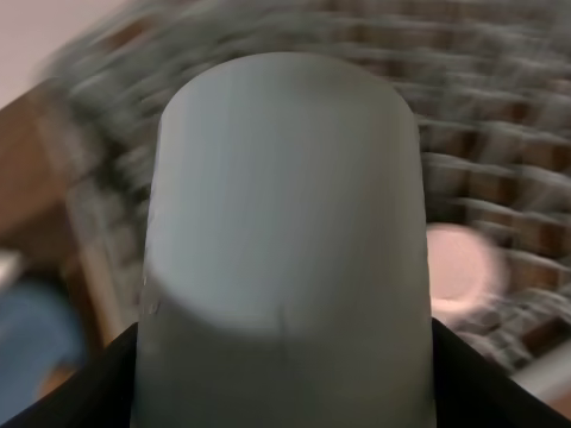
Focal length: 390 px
Using depth, how far is pixel 24,340 from pixel 355,183, in inches?

19.0 inches

Please identify which of pixel 356,283 and pixel 43,87 is nearest the camera.

pixel 356,283

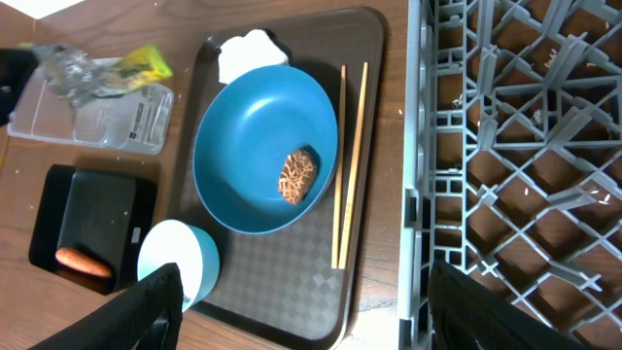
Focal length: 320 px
Using depth, how far is pixel 294,87 from pixel 229,302, in inches?

11.4 inches

Please identify which of pixel 259,189 and pixel 177,112 is nearest the camera.

pixel 259,189

